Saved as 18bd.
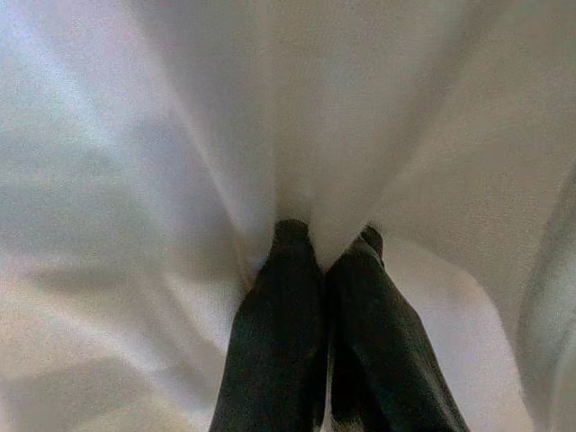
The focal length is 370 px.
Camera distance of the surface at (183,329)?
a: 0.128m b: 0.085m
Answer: b
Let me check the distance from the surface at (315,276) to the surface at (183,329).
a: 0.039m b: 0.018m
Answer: a
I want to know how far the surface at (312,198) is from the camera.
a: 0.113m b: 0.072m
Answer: b
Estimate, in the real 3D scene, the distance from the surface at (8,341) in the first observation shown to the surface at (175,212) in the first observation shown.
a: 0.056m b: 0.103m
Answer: a
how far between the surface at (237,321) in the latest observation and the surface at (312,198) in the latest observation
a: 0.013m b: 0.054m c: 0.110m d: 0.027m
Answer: d
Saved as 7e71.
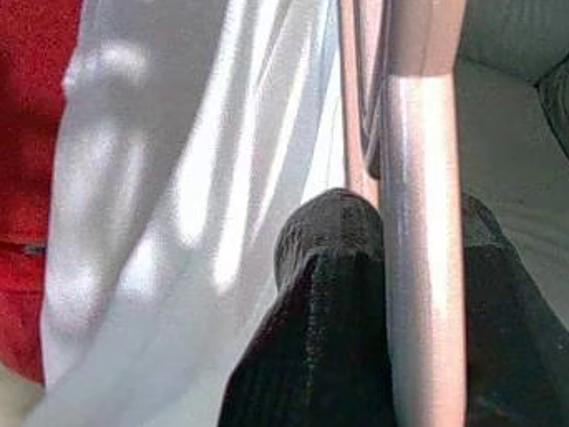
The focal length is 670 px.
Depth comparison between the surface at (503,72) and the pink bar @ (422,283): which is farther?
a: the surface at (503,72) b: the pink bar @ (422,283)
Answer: a
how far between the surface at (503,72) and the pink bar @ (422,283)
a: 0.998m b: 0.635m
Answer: a
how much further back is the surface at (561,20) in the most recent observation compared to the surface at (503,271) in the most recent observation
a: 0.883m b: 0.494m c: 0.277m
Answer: a
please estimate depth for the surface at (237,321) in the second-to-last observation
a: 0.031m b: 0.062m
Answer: b
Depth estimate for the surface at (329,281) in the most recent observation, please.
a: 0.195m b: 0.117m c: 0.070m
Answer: c
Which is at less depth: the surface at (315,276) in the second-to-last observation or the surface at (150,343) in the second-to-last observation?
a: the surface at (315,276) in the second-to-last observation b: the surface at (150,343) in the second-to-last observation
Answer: a
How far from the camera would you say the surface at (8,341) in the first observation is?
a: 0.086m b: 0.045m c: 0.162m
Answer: a
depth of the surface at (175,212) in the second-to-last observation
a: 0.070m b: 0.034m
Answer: a
